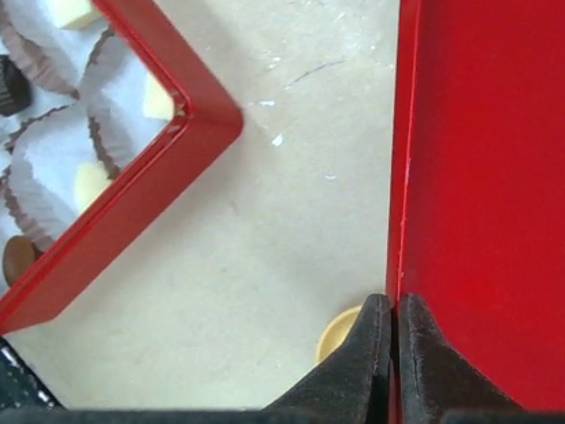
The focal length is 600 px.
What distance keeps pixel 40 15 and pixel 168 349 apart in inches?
8.25

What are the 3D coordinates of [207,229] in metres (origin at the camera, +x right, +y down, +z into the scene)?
(-0.042, 0.011, 0.368)

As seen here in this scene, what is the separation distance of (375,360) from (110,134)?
0.303 meters

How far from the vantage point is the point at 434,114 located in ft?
0.500

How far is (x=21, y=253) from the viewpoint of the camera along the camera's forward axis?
394mm

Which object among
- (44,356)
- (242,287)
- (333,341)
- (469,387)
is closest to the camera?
(469,387)

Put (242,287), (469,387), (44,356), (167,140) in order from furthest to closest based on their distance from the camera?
(44,356)
(242,287)
(167,140)
(469,387)

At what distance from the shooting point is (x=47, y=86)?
385 mm

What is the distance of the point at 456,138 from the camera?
0.154 metres

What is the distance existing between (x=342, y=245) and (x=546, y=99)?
180 millimetres

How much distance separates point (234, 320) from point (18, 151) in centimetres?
16.8

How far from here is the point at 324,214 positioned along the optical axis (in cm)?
33.8

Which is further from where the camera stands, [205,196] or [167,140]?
[205,196]

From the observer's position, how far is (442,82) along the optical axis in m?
0.155

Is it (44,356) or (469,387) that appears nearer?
(469,387)

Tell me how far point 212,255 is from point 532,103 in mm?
238

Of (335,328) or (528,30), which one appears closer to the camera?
(528,30)

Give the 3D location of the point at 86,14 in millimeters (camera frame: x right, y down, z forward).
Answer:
(-106, -110, 367)

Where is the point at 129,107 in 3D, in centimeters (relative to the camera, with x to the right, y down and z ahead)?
(-8.4, -5.9, 36.6)

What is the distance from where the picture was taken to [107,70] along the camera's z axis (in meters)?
0.368

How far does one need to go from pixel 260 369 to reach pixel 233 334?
0.027 metres

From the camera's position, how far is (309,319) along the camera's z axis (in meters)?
0.345

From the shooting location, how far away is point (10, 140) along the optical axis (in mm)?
396
